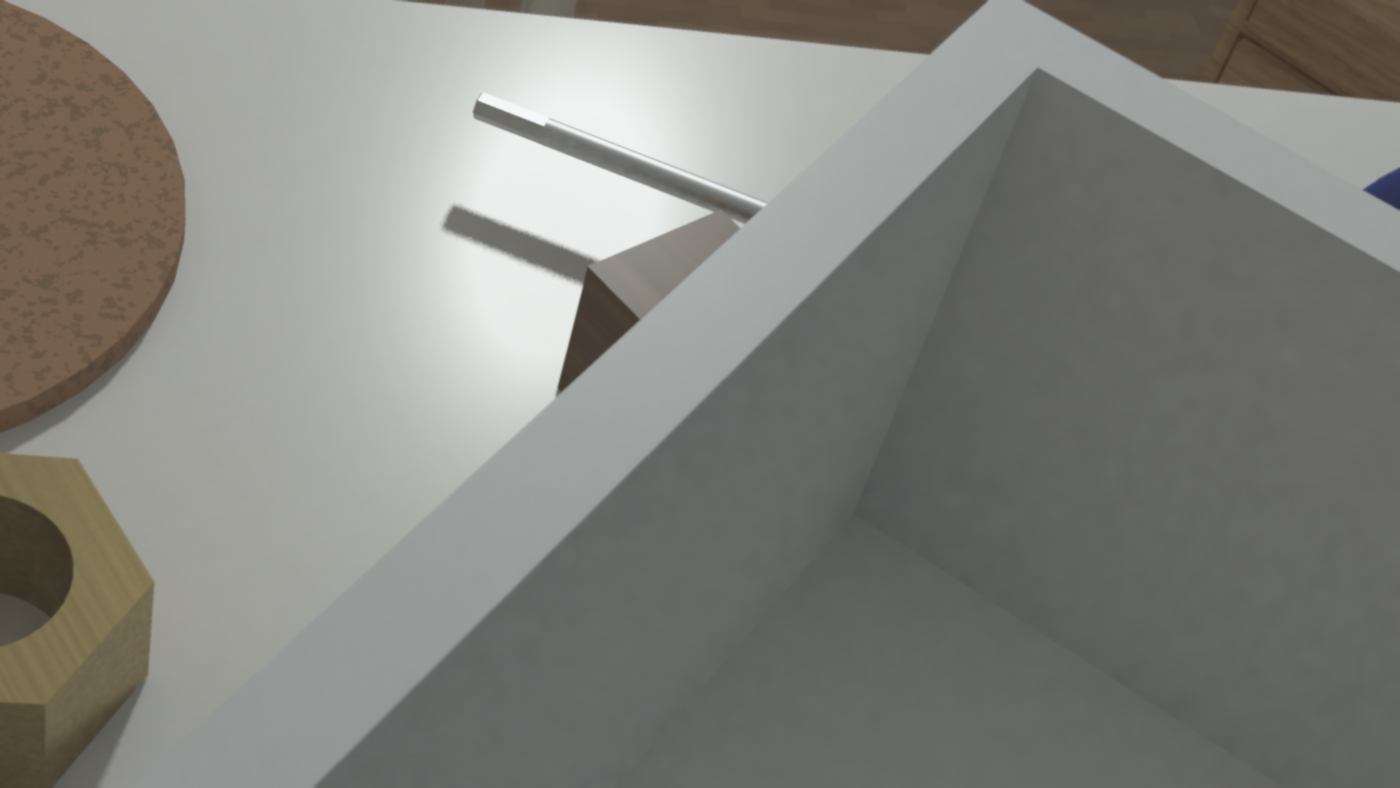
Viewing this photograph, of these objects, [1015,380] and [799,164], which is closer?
[1015,380]

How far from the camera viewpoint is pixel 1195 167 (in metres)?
0.23

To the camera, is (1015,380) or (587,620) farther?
(1015,380)

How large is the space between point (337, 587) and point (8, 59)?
9.5 cm

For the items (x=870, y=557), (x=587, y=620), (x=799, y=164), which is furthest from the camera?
(x=799, y=164)

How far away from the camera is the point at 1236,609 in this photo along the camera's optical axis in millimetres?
254

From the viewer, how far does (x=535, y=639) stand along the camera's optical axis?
0.18 metres

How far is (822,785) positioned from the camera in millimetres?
251

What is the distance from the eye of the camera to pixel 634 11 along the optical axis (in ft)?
6.15

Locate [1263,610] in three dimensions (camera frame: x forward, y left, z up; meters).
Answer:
(0.252, -0.063, -0.024)

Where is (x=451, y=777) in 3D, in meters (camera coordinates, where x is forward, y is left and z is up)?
(0.183, 0.020, -0.031)

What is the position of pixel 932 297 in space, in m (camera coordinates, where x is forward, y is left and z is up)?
(0.248, -0.026, 0.011)

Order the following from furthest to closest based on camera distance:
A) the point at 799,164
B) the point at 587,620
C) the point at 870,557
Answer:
the point at 799,164 → the point at 870,557 → the point at 587,620

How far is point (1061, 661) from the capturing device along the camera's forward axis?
0.27 metres

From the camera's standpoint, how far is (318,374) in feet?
0.92

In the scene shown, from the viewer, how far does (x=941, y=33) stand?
1948mm

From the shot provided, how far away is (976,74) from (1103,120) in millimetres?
14

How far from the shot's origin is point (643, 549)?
0.646 feet

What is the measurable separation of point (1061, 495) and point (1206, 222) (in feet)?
0.14

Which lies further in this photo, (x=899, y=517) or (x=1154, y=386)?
(x=899, y=517)

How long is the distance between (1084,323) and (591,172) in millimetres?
97
